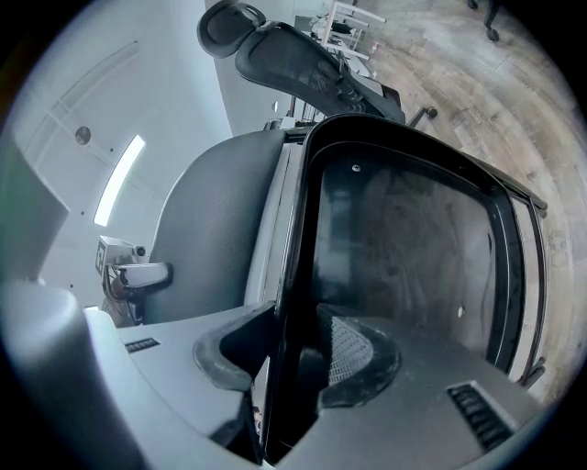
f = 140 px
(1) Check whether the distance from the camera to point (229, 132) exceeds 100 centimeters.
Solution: yes
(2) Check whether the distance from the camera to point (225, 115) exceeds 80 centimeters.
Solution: yes
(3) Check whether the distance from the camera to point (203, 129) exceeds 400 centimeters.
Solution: no
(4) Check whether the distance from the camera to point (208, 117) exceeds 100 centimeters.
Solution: yes
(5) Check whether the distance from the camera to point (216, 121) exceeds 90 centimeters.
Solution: yes
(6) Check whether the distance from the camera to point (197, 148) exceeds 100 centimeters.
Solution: yes
